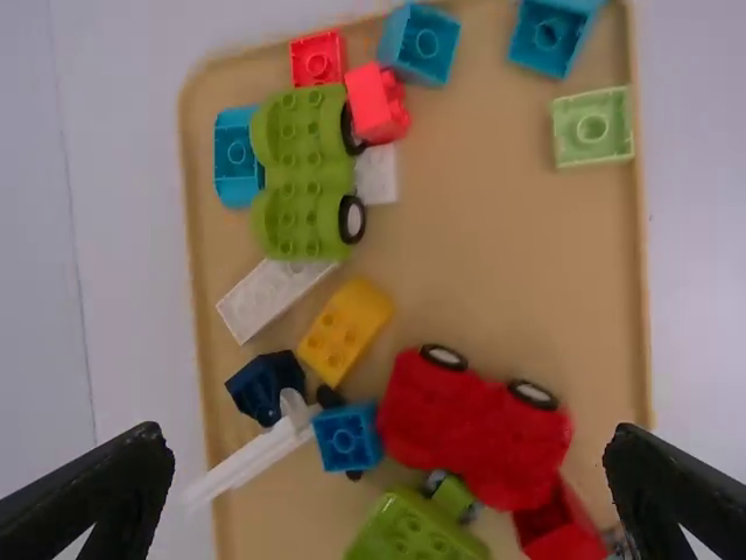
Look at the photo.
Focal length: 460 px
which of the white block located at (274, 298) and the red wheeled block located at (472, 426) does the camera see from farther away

white block

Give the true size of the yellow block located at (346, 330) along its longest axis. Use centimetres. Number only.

6.1

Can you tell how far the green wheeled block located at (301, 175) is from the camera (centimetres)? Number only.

25.2

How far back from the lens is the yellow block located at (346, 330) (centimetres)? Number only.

25.4

